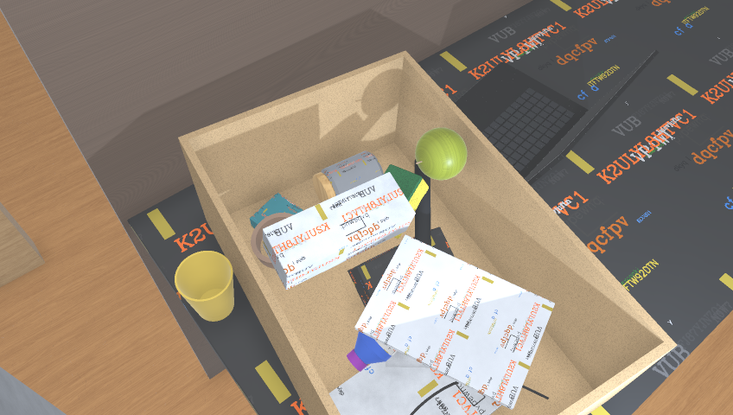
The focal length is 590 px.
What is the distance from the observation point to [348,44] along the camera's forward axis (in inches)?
43.41

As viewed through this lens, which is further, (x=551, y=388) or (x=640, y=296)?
(x=640, y=296)

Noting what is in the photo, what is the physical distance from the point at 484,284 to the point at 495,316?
46mm

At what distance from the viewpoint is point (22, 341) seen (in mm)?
1771

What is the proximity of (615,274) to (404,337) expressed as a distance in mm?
452

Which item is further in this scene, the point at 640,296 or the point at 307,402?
the point at 640,296

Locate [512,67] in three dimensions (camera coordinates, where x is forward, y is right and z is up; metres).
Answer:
(1.281, 0.318, 0.307)

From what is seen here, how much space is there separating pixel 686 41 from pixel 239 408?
4.939ft

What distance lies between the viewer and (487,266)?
1005 millimetres

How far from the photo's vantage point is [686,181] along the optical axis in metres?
1.130

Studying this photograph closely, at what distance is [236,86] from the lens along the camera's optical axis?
3.244 feet

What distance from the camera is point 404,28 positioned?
1.182 m

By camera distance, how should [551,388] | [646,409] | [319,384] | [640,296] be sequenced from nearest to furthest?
1. [319,384]
2. [551,388]
3. [640,296]
4. [646,409]

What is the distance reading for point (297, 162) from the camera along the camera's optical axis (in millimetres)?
1040

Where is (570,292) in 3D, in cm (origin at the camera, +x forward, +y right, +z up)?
(83.7, 29.1, -12.2)

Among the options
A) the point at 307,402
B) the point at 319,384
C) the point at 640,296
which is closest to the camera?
the point at 319,384

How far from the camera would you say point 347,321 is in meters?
0.939

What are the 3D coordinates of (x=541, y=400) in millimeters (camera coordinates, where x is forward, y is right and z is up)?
(877, 262, -289)

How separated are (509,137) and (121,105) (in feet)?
2.329

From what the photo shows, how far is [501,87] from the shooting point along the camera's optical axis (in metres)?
1.243

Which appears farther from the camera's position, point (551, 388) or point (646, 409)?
point (646, 409)

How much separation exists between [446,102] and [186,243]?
501mm

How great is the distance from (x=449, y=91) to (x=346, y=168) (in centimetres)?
35.8
